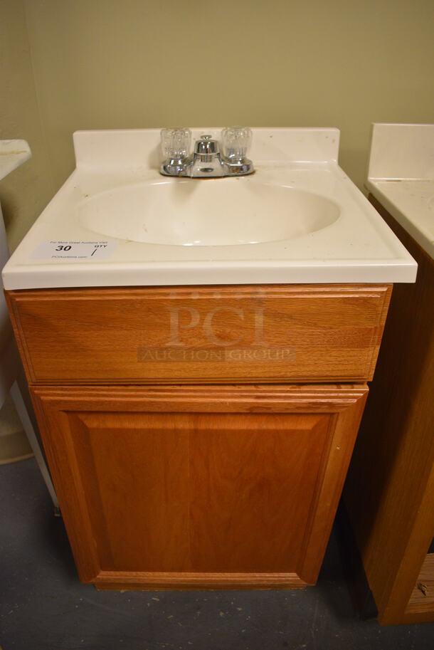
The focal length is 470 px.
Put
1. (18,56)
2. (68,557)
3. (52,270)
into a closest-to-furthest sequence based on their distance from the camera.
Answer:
(52,270)
(18,56)
(68,557)

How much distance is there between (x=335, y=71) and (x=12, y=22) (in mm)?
595

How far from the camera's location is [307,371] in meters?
0.63

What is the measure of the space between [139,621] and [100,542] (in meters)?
0.22

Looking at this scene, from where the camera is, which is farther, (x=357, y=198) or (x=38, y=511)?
(x=38, y=511)

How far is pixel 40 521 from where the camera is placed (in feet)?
3.62

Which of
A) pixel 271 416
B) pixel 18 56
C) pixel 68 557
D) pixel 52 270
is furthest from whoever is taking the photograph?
pixel 68 557

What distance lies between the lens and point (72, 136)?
885 mm

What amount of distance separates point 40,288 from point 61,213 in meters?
0.18

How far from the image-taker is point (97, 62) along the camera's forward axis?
88 cm

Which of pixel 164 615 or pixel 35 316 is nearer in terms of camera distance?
pixel 35 316

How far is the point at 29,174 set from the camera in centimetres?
95

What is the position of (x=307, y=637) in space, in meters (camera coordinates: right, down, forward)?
(0.17, 0.59, 0.88)

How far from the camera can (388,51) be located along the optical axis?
89cm

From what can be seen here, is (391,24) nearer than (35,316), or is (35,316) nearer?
(35,316)

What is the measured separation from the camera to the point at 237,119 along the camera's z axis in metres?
0.95

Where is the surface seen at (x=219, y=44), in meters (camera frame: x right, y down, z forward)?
(0.00, -0.53, 0.88)

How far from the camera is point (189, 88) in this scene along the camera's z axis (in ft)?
3.00

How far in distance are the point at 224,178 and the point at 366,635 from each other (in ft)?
2.92

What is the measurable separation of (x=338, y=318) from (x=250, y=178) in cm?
36

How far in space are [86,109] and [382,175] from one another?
0.59 metres

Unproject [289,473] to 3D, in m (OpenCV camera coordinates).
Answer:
(0.11, 0.23, 0.73)

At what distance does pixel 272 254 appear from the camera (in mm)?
576
